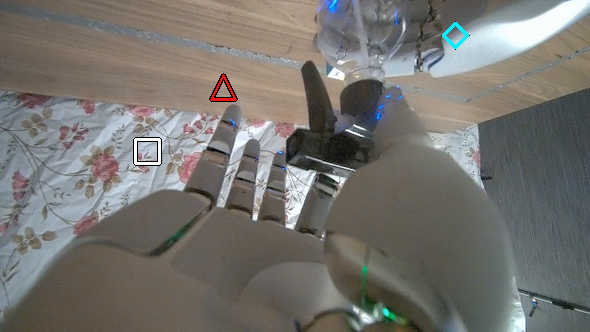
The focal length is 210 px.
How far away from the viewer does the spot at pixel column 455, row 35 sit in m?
Roughly 0.140 meters

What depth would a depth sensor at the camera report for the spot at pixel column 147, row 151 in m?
Roughly 0.505 meters

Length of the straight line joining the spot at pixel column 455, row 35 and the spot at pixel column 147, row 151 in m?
Roughly 0.602 meters

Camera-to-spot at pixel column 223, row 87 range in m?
Roughly 0.434 meters

